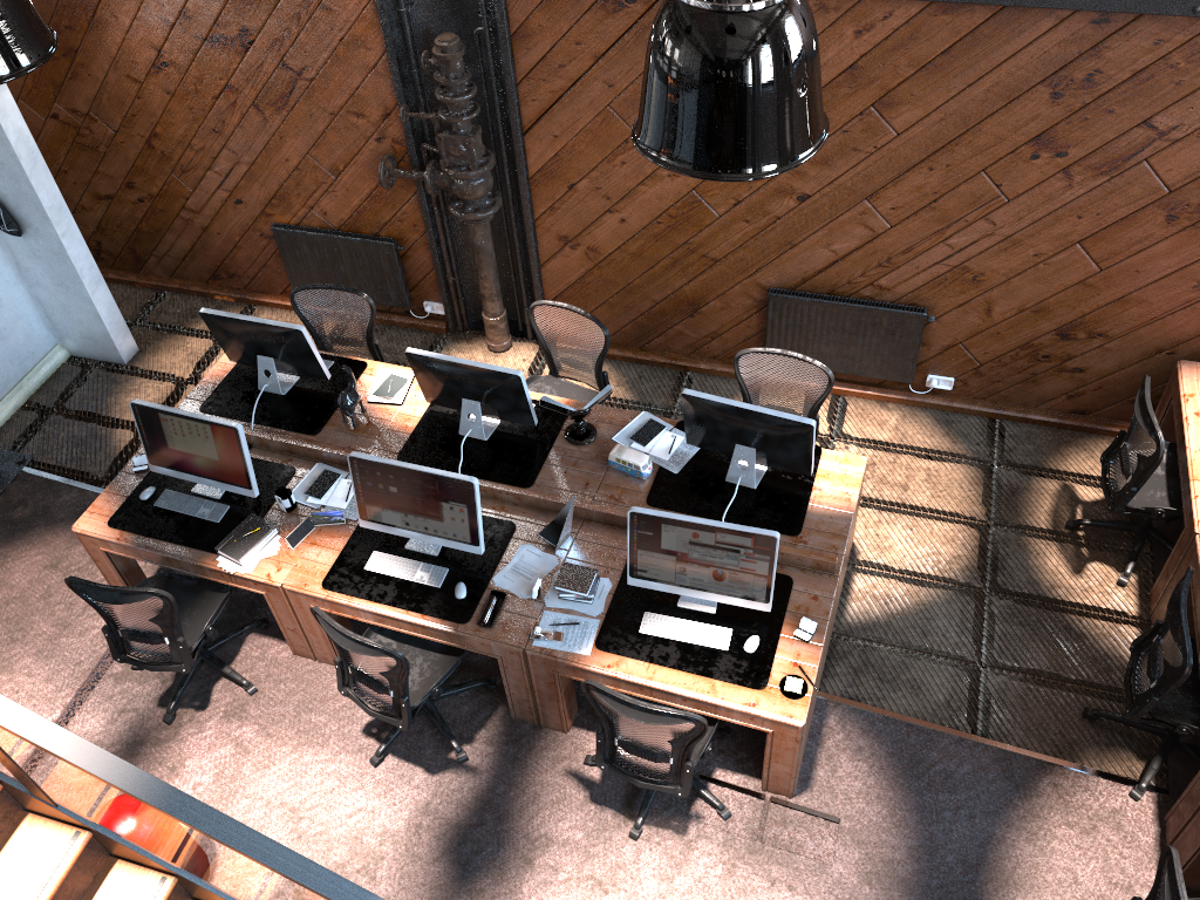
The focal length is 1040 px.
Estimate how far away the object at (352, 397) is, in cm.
617.4
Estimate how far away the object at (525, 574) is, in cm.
538.3
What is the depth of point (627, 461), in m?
5.753
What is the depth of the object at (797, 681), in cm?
481.0
